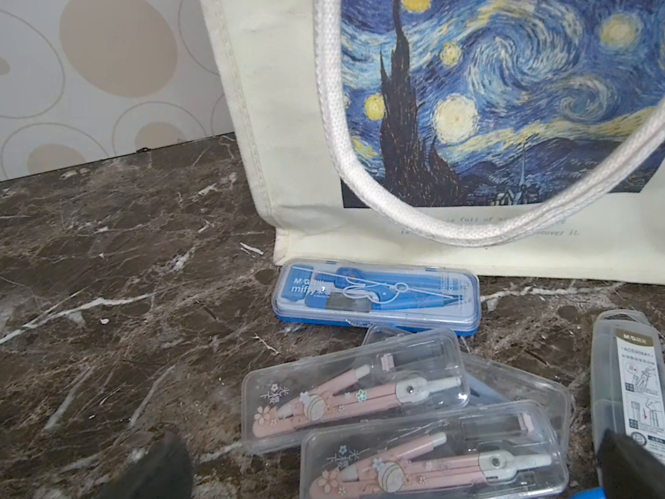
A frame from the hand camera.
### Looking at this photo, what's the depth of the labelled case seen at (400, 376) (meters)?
approx. 0.248 m

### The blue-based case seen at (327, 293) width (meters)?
approx. 0.045 m

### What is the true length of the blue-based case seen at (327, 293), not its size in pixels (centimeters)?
approx. 15.6 cm

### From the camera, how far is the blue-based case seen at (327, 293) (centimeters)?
approx. 31.0 cm

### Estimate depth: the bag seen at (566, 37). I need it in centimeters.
approx. 22.9 cm

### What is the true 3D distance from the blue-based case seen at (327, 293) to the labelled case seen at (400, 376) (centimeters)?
approx. 9.1 cm

